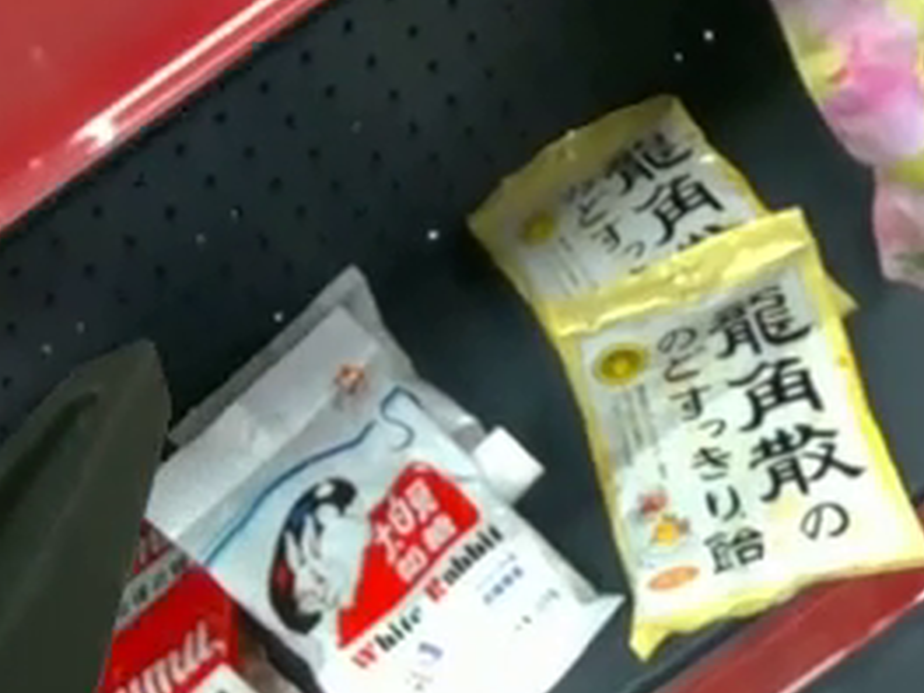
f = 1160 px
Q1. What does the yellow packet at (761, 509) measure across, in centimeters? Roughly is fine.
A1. Approximately 12 centimeters

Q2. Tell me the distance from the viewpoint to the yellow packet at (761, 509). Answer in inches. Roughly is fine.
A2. Approximately 20 inches

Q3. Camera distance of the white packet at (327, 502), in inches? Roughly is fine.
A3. Approximately 21 inches

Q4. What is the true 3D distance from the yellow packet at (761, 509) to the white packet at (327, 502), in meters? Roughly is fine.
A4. Approximately 0.20 meters

